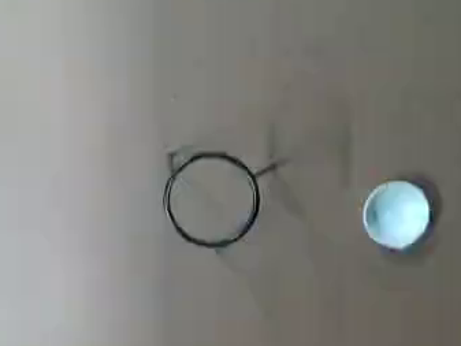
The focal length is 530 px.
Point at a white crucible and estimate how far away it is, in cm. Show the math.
Pixel: (394, 212)
Endpoints: (363, 215), (431, 215)
Apparent size = 431 - 363 = 68 px
Physical size ≈ 6.7 cm
Depth = focal length · physical size / apparent size = 530 · 6.7 / 68 = 52.2 cm
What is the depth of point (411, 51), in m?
0.54
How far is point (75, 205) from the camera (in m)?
0.59
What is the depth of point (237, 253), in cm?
58.1
